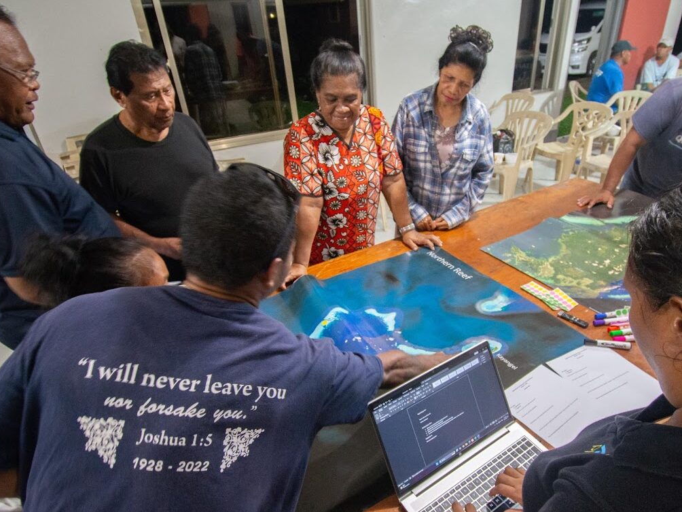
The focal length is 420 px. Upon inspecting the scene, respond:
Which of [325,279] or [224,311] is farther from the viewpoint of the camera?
[325,279]

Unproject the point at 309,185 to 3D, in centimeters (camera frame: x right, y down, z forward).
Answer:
(-11, -27, 167)

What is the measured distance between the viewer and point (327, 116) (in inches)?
64.4

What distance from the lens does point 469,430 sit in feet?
3.00

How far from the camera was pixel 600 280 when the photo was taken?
142cm

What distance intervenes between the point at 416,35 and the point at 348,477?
13.5ft

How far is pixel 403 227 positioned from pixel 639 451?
140cm

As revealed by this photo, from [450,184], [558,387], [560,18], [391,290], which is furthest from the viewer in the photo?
[560,18]

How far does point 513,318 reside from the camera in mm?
1299

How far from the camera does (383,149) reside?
1773mm

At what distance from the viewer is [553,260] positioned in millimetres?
1562

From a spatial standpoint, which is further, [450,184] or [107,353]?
[450,184]

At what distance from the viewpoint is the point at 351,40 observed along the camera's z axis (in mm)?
3981

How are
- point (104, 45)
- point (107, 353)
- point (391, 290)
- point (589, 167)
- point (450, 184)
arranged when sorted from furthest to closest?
point (589, 167), point (104, 45), point (450, 184), point (391, 290), point (107, 353)

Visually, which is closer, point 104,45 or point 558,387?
point 558,387

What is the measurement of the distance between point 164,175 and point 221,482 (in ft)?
4.39

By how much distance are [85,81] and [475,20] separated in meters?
3.55

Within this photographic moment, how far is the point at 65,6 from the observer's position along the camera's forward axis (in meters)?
3.06

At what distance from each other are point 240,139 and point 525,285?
3134 mm

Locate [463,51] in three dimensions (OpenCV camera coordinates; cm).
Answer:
(50, -82, 166)

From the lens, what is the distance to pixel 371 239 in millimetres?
1952

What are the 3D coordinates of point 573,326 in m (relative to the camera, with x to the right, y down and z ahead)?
(0.72, 0.22, 1.24)

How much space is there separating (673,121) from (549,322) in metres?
1.36
